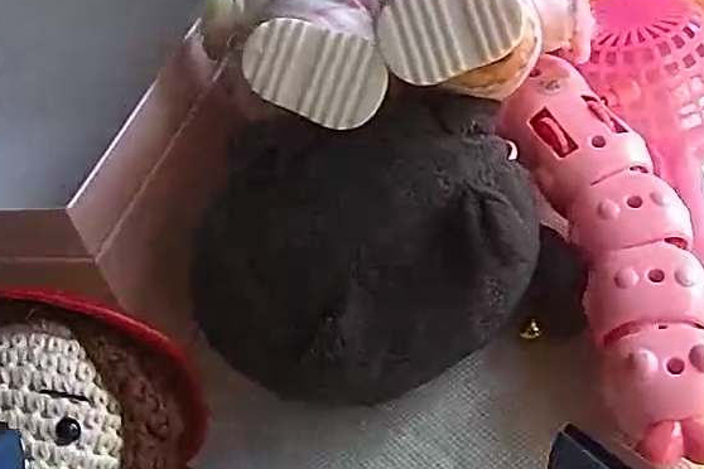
**Question:** Moving the pink caterpillar toy toward the pink box located at x=25, y=126: up or down, as seen in the picture?
**Answer:** Up

**Question:** Assess: is the dark plush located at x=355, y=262 too wide for a finger spread of 18 centimetres? Answer yes or no.
**Answer:** No

**Question:** With the pink box located at x=25, y=126 as reference, answer right or left: where is the pink caterpillar toy in the image?
**Answer:** Right

**Question:** is the pink box located at x=25, y=126 left or right of the dark plush in this picture?
**Answer:** Left

**Question:** hey, quick one: if someone slid the pink box located at x=25, y=126 over to the pink caterpillar toy, would it be getting closer to the camera or farther from it?
**Answer:** Closer

